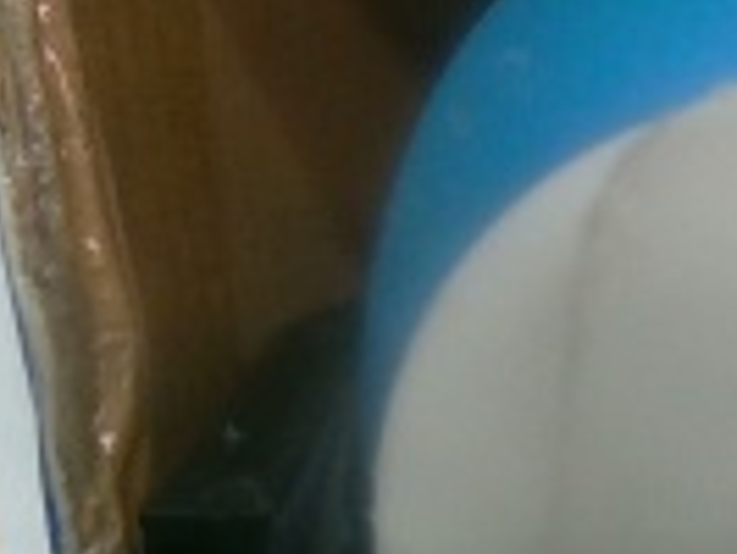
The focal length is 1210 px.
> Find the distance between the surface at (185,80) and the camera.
10.8 cm.
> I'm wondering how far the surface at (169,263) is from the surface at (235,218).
0.6 cm.
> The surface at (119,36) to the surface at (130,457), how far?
3.5 cm.
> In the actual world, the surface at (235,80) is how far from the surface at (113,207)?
2.8 cm.
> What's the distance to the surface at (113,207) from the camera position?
9.4 cm.
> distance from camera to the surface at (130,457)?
8.0 cm.
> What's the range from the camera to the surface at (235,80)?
11.8 cm.
